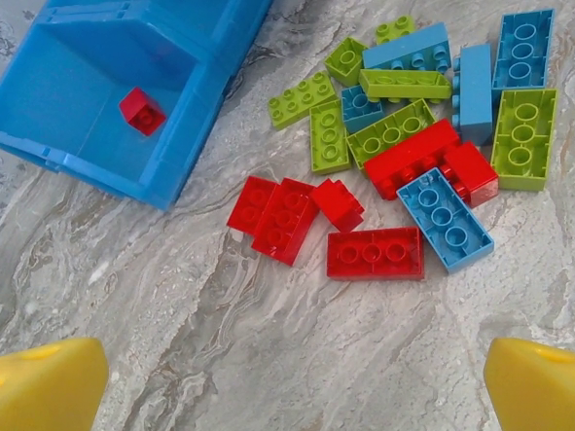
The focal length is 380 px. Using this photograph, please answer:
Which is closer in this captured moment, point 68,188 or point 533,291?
point 533,291

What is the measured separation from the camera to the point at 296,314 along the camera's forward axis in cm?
29.2

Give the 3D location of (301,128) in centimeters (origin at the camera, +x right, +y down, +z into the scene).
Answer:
(1.3, -7.9, 35.2)

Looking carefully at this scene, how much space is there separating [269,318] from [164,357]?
0.108 m

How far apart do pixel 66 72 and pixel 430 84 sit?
0.423 m

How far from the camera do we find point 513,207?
24.9 centimetres

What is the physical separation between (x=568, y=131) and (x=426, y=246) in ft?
0.391

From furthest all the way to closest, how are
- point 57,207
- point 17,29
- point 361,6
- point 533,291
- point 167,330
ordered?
point 17,29
point 57,207
point 361,6
point 167,330
point 533,291

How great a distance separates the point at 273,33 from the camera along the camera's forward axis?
0.414 m

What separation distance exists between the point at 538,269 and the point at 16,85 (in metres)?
0.530

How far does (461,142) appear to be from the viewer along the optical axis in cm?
26.8

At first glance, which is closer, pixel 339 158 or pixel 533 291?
pixel 533 291

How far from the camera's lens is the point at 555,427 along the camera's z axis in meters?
0.070

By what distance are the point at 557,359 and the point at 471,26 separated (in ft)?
1.019

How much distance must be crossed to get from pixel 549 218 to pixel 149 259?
1.111 ft

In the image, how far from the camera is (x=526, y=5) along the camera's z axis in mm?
293

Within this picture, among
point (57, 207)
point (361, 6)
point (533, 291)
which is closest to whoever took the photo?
point (533, 291)

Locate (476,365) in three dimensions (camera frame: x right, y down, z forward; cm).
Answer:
(11.5, 9.1, 22.9)

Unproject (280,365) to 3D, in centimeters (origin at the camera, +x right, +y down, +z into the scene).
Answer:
(-0.5, 11.2, 28.4)

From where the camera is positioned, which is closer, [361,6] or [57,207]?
[361,6]

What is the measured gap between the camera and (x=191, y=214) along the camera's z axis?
0.377m

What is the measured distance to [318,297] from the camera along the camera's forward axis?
0.289 metres

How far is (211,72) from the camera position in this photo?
0.364m
